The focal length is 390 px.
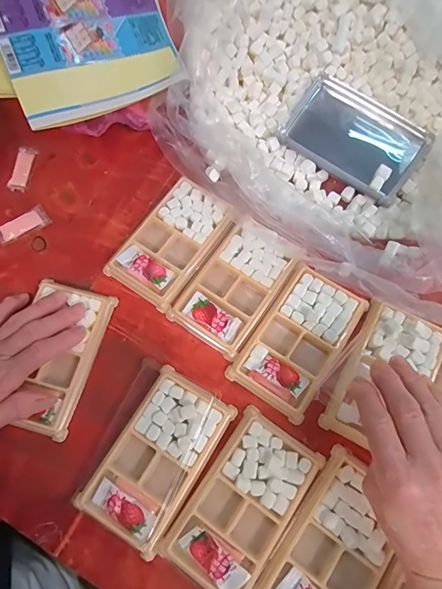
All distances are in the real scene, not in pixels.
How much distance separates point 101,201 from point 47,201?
0.059 meters

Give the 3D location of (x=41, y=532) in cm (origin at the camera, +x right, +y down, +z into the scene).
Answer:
(-15.1, 20.1, 32.5)

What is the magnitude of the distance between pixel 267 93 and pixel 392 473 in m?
0.403

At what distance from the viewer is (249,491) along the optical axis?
1.063 ft

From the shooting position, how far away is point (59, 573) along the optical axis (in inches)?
14.77

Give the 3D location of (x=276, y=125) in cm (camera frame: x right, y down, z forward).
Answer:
(6.2, -19.0, 43.2)

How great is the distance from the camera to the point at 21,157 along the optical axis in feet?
1.477

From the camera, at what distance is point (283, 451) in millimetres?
336

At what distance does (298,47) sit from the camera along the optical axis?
0.434 metres

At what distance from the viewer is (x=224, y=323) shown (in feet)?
1.216

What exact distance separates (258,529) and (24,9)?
1.793 feet

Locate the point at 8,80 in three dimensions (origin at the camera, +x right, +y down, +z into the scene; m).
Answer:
(-0.212, -0.214, 0.385)

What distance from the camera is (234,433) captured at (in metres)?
0.346

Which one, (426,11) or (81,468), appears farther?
(426,11)

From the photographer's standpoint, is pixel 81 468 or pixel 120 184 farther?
pixel 120 184

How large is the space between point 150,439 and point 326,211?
286 mm

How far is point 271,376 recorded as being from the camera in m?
0.350

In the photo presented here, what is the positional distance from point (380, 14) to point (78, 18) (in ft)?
1.045

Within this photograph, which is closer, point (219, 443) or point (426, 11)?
point (219, 443)

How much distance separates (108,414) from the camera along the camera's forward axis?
1.166 ft

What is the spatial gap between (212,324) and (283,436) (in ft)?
0.391
